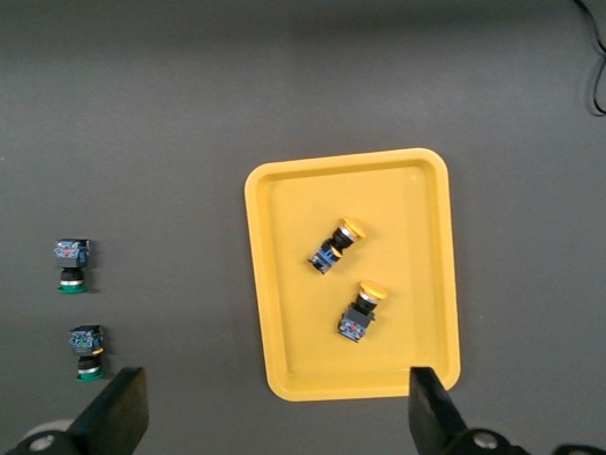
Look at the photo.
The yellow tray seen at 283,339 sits 642 mm from the camera.
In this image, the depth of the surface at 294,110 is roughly 607 mm.
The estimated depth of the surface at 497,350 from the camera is 618 mm.
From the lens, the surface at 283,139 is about 613 mm away.
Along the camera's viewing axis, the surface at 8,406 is 700 mm out.
